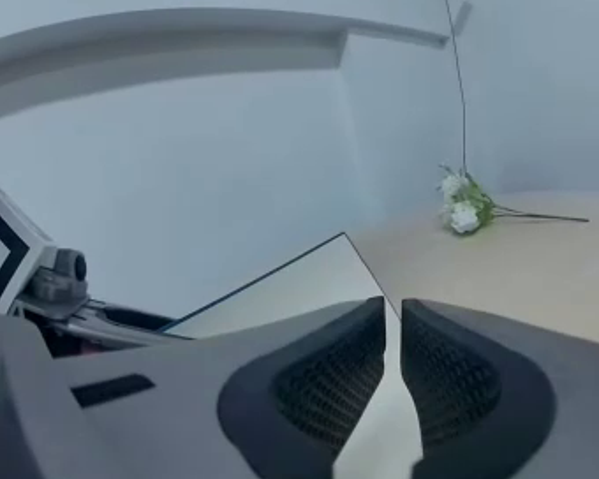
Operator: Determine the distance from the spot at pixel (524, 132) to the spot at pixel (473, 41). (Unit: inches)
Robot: 24.6 in
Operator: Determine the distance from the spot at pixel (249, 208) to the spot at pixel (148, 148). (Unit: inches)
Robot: 15.4 in
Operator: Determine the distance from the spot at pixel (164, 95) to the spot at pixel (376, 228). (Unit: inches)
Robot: 31.7 in
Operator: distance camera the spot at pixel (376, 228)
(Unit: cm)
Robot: 75.2 cm
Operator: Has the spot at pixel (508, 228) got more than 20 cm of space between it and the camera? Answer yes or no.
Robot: Yes
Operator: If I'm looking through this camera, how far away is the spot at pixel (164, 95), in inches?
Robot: 32.1 in
